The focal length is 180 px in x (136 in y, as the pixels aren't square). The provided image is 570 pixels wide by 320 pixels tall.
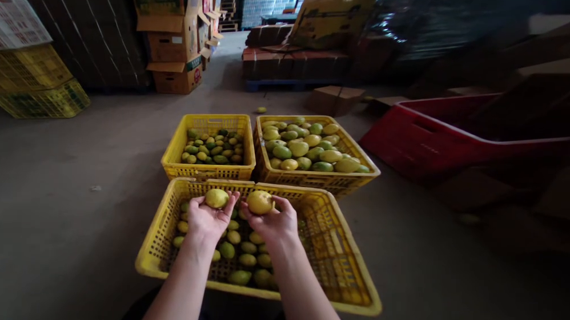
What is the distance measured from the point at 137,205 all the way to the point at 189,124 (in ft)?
2.067

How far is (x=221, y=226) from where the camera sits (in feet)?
0.971

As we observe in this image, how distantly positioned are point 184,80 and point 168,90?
0.684 feet

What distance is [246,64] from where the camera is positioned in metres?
1.643

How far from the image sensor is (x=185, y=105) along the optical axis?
145.9 centimetres

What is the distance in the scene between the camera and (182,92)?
5.136 feet

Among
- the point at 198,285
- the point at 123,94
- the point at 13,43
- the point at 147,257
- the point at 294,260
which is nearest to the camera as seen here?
the point at 198,285

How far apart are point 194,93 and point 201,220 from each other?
72.30 inches

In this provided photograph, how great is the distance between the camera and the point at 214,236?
0.269 metres

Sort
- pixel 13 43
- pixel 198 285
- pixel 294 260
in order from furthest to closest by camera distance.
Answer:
pixel 13 43, pixel 294 260, pixel 198 285

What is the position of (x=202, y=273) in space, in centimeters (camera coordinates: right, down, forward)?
(-10.9, 22.2, 23.7)

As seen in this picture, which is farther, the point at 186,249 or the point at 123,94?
the point at 123,94

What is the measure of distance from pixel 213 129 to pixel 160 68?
1077 mm

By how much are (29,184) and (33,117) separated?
116.8 centimetres

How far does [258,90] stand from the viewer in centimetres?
179.8

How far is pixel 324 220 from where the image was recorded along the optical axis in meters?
0.653

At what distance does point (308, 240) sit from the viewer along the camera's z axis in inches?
27.52

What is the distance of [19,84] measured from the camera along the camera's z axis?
630mm

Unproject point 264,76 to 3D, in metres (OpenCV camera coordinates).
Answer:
(-0.174, -0.973, 1.710)

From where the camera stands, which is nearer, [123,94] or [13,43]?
[13,43]

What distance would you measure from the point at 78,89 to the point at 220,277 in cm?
201.9

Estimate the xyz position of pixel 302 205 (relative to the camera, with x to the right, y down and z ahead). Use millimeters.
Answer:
(53, 220, 752)

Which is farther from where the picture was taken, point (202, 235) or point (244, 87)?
point (244, 87)
